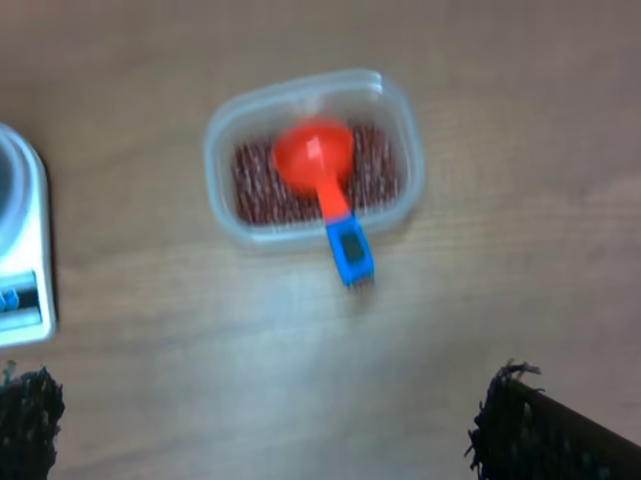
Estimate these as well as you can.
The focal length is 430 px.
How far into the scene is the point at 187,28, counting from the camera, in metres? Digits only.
0.436
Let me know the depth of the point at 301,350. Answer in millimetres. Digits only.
370
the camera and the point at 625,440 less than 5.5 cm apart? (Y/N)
N
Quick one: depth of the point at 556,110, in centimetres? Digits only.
40.0
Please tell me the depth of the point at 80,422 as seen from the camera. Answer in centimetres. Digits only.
36.7
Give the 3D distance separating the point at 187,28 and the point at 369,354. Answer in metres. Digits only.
0.369
